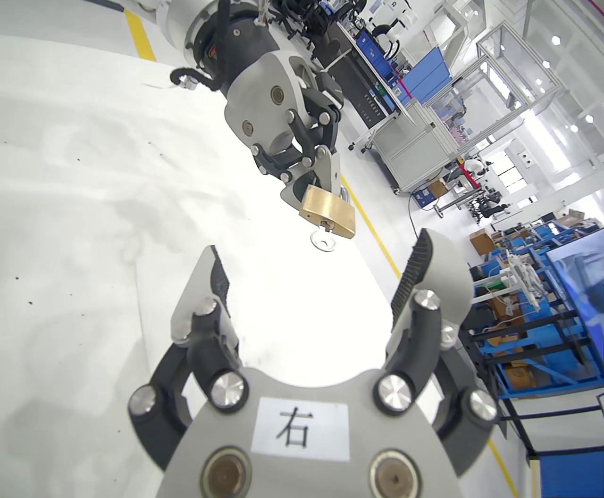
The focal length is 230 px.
Depth-wise, of the small silver key and the padlock, the nearer is the padlock.
The longest side of the padlock is approximately 4.6 cm.
The padlock at column 329, row 216 and the small silver key at column 324, row 240 sit about 31.2 cm from each other.
